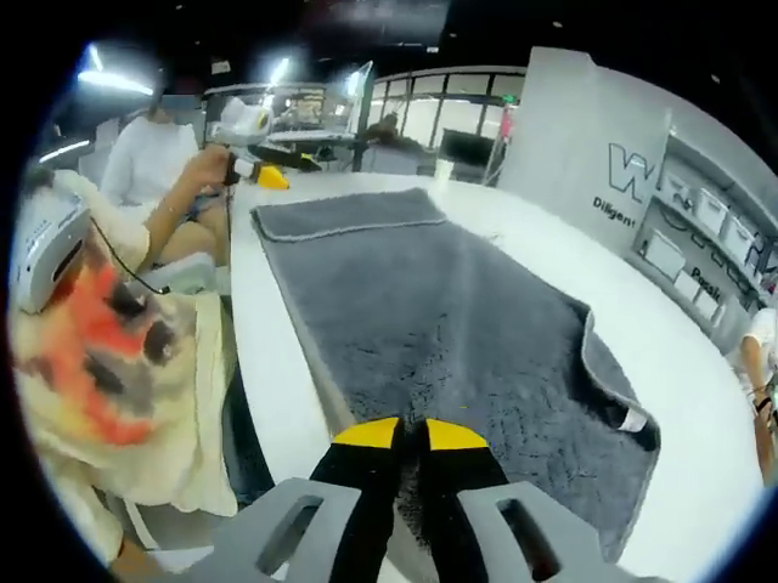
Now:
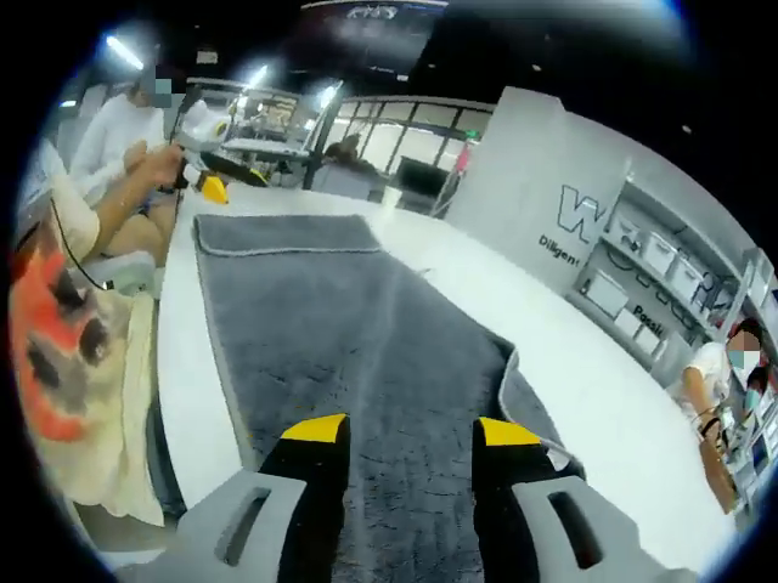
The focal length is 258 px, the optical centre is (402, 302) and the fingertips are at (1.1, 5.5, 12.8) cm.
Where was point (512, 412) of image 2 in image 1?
[595, 371]
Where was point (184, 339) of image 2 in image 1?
[264, 323]
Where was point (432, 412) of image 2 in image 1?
[520, 373]
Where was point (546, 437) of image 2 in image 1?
[624, 396]
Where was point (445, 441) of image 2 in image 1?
[535, 402]
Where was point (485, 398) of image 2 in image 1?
[567, 359]
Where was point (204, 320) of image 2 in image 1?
[282, 303]
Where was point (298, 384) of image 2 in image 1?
[390, 353]
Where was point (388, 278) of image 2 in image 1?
[458, 247]
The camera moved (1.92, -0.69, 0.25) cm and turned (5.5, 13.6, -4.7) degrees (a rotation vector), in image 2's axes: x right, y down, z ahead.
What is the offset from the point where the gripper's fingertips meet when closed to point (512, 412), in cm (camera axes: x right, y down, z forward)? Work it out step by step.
Match in image 1: (595, 371)
Lens distortion: too large to triangulate
Depth ~ 22.2 cm
Right of the camera ~ 10.9 cm
Down from the camera ~ 10.8 cm
Offset = (right, down, depth) - fingertips = (10.9, 10.8, 22.2) - (1.1, 5.5, 12.8) = (9.8, 5.3, 9.4) cm
If I closed now, would that point be between the fingertips? no
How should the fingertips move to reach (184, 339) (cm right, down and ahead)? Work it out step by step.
Match in image 1: (264, 323)
Lens distortion: too large to triangulate
Depth ~ 14.9 cm
Right of the camera ~ -17.5 cm
Down from the camera ~ 3.0 cm
Offset = (right, down, depth) - fingertips = (-17.5, 3.0, 14.9) - (1.1, 5.5, 12.8) = (-18.6, -2.5, 2.1) cm
If I closed now, would that point be between the fingertips? no
